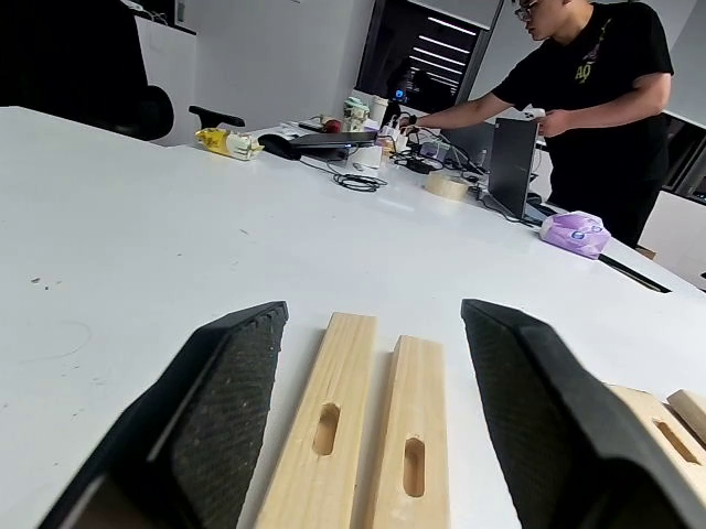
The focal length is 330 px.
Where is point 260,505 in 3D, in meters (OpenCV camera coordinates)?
(-0.044, 0.091, 0.141)

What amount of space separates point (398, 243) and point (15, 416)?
408mm

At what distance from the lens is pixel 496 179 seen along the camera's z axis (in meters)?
1.05

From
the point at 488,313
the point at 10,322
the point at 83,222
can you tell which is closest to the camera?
the point at 488,313

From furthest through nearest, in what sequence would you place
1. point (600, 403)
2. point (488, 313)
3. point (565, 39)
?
point (565, 39) > point (488, 313) > point (600, 403)

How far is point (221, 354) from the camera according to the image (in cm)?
6.6

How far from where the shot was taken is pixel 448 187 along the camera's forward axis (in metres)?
0.86

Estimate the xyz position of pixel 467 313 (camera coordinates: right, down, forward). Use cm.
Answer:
(3.0, 0.8, 9.8)

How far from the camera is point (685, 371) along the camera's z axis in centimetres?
37.6

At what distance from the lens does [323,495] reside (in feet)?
0.45

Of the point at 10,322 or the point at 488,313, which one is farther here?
the point at 10,322

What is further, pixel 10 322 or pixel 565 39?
pixel 565 39

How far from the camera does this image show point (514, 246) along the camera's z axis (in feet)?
2.11

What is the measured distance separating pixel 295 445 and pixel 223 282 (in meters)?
0.16

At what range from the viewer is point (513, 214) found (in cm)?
92.6

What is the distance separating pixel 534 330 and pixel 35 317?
25.3 cm

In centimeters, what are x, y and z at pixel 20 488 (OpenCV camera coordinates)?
(-12.9, 7.5, 12.1)

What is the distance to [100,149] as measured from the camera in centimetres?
45.7

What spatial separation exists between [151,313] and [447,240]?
1.450ft

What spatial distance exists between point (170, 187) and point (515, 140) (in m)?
0.86

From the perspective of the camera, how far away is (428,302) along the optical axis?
0.35 meters

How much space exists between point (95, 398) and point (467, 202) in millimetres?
893

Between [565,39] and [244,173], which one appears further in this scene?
[565,39]
